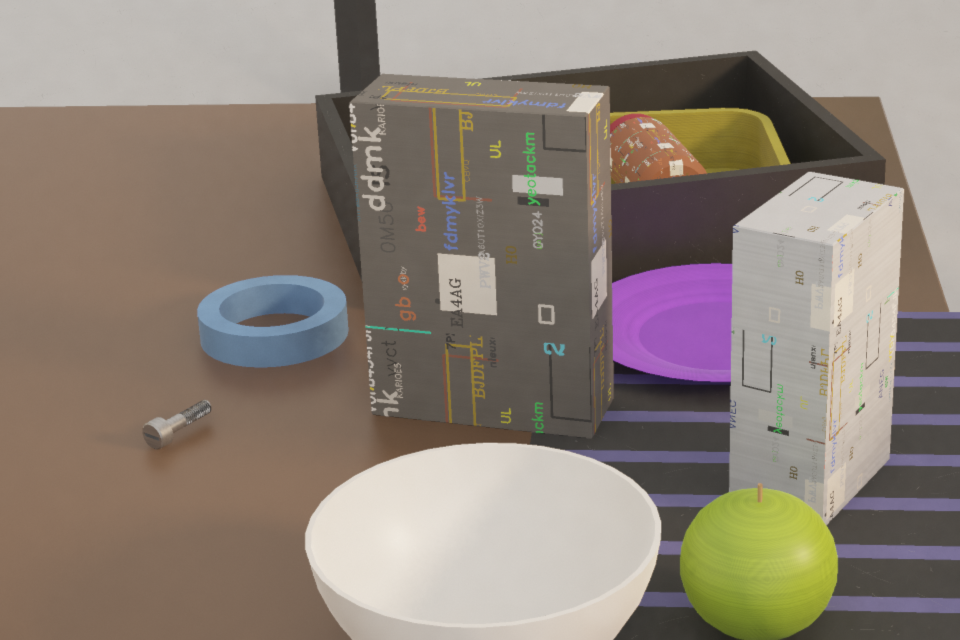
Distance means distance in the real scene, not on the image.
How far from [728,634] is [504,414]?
281mm

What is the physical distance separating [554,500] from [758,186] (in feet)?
1.521

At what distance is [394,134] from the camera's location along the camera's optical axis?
1195 millimetres

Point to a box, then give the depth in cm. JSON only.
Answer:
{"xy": [486, 251], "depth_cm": 120.9}

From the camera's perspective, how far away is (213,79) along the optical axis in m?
4.296

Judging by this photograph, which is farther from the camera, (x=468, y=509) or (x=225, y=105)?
(x=225, y=105)

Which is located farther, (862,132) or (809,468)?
(862,132)

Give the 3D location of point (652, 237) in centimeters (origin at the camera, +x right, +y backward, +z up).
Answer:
(13.0, -146.0, 6.2)

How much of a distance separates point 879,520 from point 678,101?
675mm

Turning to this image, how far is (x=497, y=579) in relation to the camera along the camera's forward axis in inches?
42.44

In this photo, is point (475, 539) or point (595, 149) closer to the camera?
point (475, 539)

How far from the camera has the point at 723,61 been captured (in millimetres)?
1726

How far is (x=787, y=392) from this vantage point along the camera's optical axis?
1107mm

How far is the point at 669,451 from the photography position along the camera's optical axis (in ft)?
4.016

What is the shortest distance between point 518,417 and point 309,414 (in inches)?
5.67

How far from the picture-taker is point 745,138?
164.9 centimetres

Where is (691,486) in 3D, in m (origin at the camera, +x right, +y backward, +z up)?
(0.129, -1.183, -0.102)

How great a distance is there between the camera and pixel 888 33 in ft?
14.448
